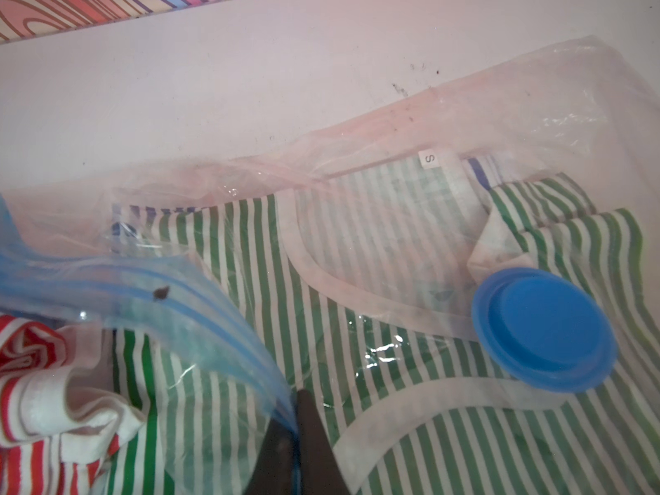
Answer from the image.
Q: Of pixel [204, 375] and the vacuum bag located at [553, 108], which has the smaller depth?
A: pixel [204, 375]
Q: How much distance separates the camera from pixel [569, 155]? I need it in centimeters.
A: around 23.7 cm
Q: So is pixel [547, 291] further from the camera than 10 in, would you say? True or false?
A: false
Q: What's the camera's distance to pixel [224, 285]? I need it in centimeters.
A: around 16.8 cm
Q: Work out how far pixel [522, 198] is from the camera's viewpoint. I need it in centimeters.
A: around 21.4 cm
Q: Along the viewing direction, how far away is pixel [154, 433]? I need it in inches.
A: around 5.4 in
